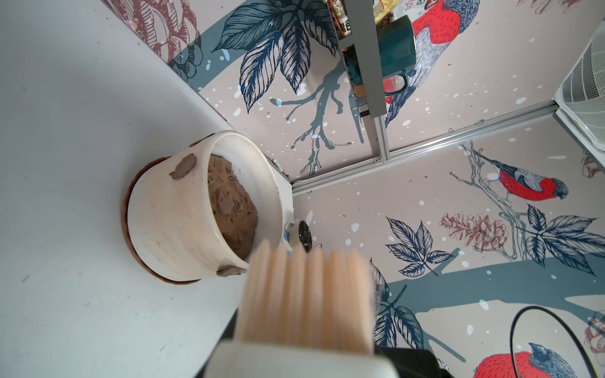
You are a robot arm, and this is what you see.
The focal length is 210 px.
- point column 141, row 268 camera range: 0.320 m
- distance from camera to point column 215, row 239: 0.246 m
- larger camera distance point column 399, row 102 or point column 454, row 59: point column 399, row 102
